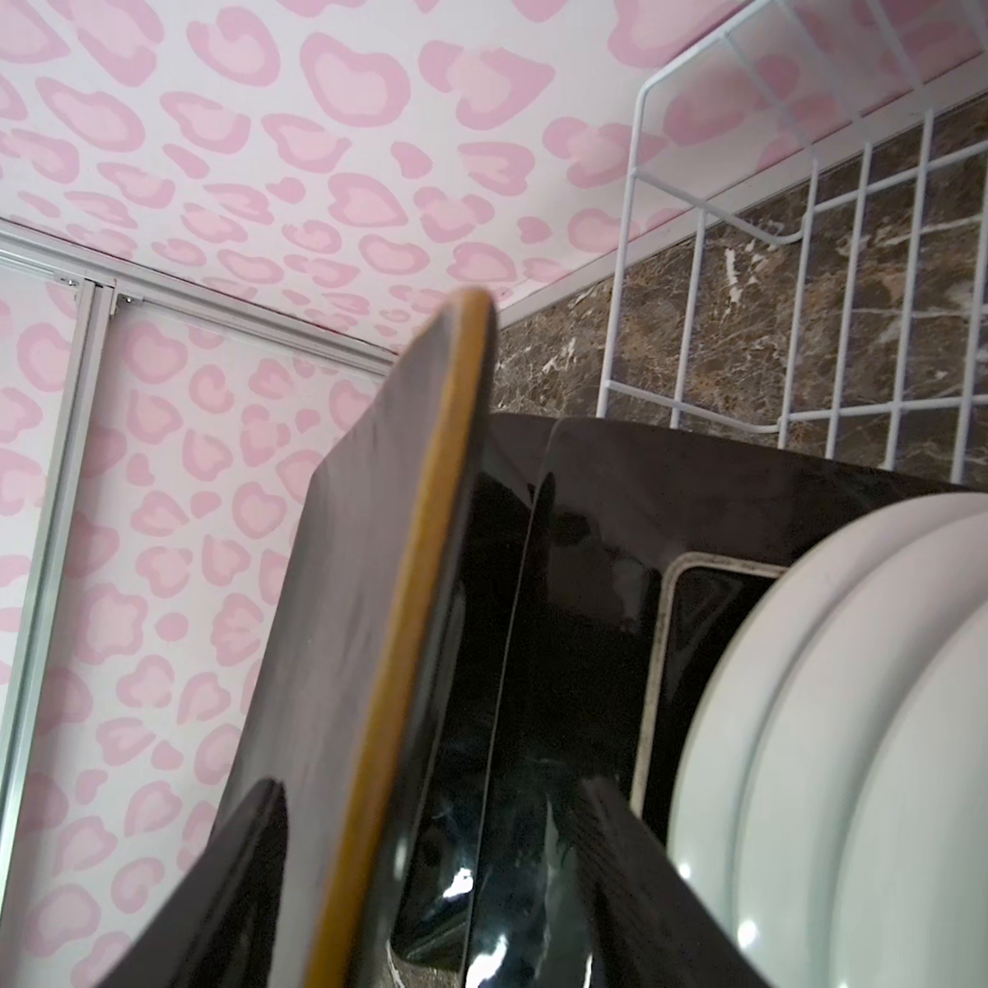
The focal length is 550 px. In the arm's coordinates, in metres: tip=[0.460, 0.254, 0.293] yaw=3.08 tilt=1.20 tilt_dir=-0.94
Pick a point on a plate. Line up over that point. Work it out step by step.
Plate: at (898, 615)
Spot straight below the gripper: (761, 778)
Error right in the picture: about 0.031 m
Error up in the picture: about 0.038 m
Picture right, in the arm's axes = (cos(yaw), sin(yaw)) = (cos(3.08), sin(3.08)) = (-0.998, 0.062)
Picture up, in the arm's axes = (-sin(yaw), cos(yaw)) = (-0.062, -0.998)
Move = error right * picture right + error up * picture up = 0.031 * (-0.998, 0.062) + 0.038 * (-0.062, -0.998) = (-0.033, -0.036) m
Target = tip + move = (0.460, 0.254) + (-0.033, -0.036) = (0.427, 0.218) m
Length of the move = sqrt((-0.033)^2 + (-0.036)^2) = 0.049 m
Lined up before moving (within 0.02 m)? 0.049 >= 0.02, so no
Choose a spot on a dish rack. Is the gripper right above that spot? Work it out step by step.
Dish rack: at (799, 423)
Spot straight below the gripper: (761, 778)
Error right in the picture: about -0.048 m, ignoring height (the point only appears right of the landing spot because of the viewpoint)
Error up in the picture: about 0.163 m
Picture right, in the arm's axes = (cos(yaw), sin(yaw)) = (cos(3.08), sin(3.08)) = (-0.998, 0.062)
Picture up, in the arm's axes = (-sin(yaw), cos(yaw)) = (-0.062, -0.998)
Move = error right * picture right + error up * picture up = -0.048 * (-0.998, 0.062) + 0.163 * (-0.062, -0.998) = (0.038, -0.166) m
Target = tip + move = (0.460, 0.254) + (0.038, -0.166) = (0.498, 0.088) m
Length of the move = sqrt(0.038^2 + (-0.166)^2) = 0.170 m
Lined up (within 0.02 m)? 0.170 >= 0.02, so no
